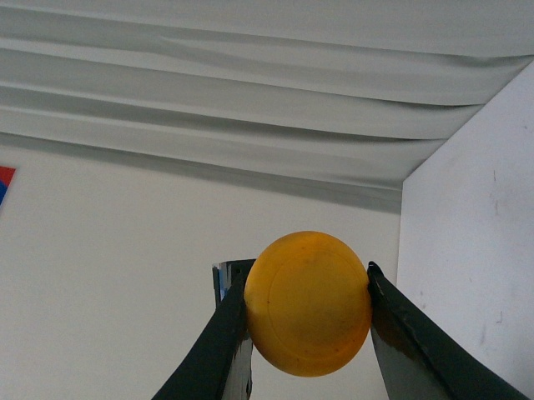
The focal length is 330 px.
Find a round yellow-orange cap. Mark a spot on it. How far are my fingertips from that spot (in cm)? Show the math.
Where the fingertips would meet: at (293, 278), depth: about 10.0 cm
Round yellow-orange cap: at (306, 295), depth: about 8.6 cm
Forward = object depth - fingertip depth = 8.6 - 10.0 = -1.4 cm
Right of the fingertips: about 0.2 cm
Down from the fingertips: about 0.1 cm
Total distance = sqrt(forward^2 + right^2 + down^2) = sqrt((-1.4)^2 + 0.2^2 + 0.1^2) = 1.4 cm
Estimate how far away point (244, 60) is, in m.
0.494
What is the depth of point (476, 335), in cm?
48.7
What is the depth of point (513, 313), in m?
0.421
